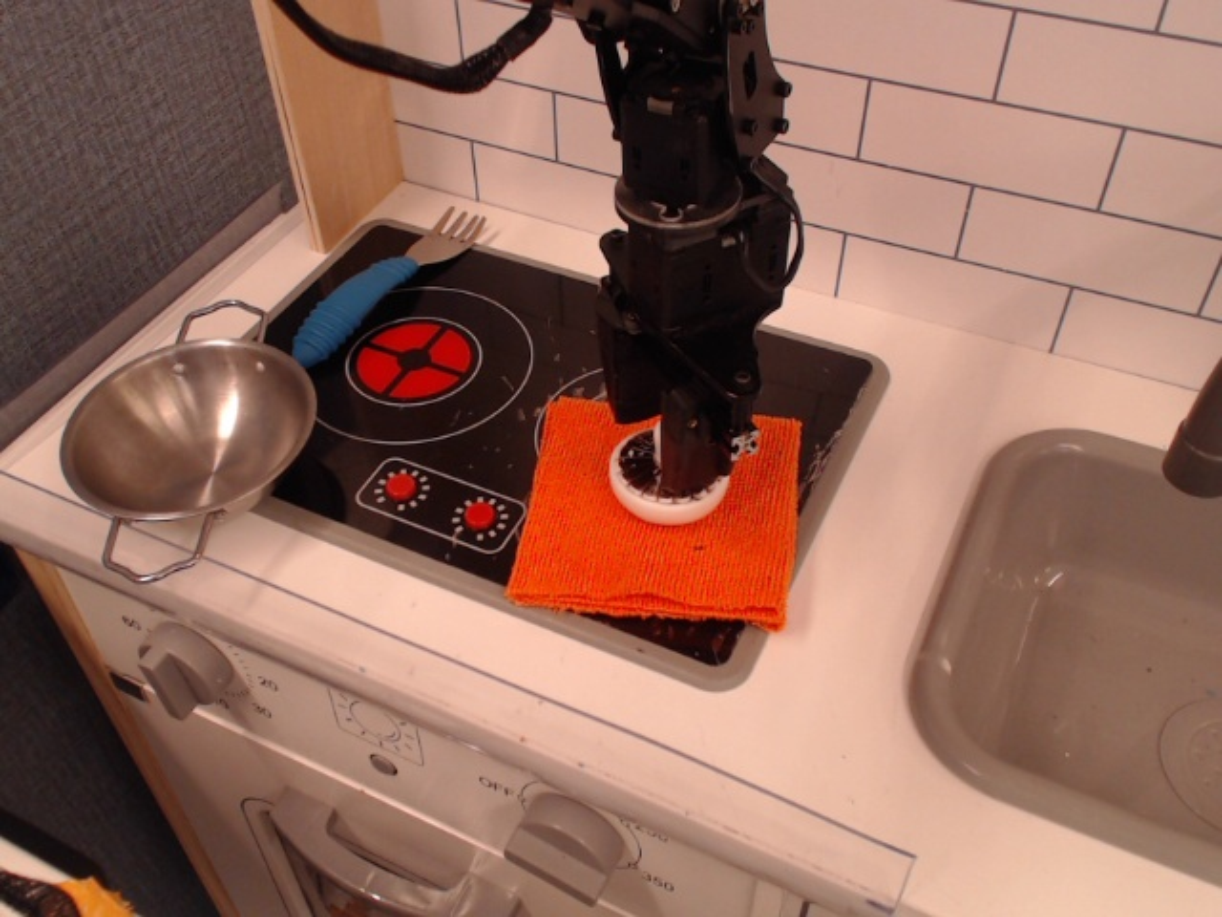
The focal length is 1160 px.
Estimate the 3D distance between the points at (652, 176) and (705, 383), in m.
0.069
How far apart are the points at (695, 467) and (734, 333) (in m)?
0.054
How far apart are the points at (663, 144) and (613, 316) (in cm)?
8.8
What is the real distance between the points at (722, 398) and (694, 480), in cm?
4.4
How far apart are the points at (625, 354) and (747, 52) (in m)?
0.133
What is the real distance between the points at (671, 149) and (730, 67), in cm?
3.3
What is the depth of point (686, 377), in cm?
39.3
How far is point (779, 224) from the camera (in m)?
0.371
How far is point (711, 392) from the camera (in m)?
0.375
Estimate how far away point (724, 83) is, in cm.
33.8
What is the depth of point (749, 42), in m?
0.318
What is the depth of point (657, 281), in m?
0.370
